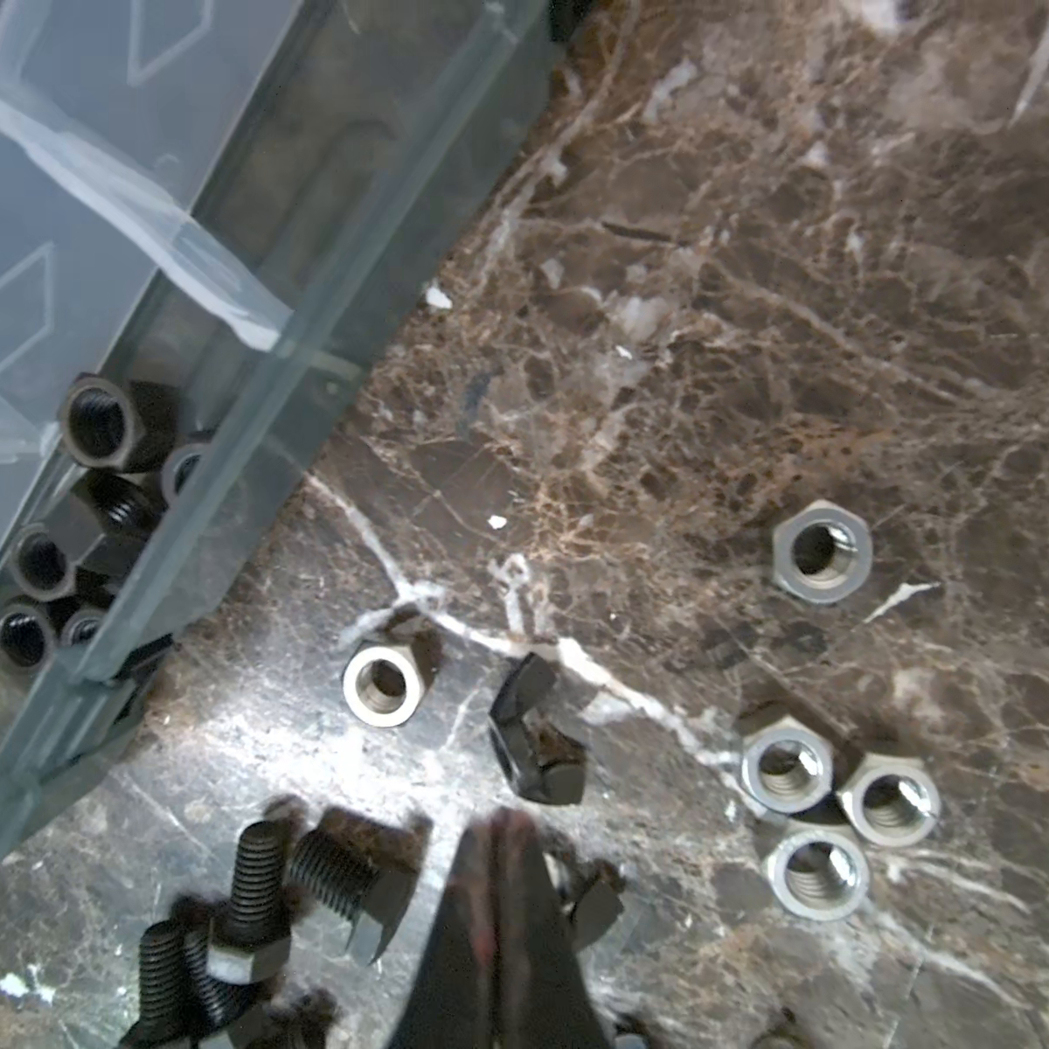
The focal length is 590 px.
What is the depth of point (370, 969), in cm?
17.8
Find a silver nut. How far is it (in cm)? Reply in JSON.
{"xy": [823, 540], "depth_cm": 14.6}
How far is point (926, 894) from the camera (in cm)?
15.3
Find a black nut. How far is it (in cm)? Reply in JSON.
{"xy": [118, 424], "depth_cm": 16.1}
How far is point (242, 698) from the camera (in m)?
0.174
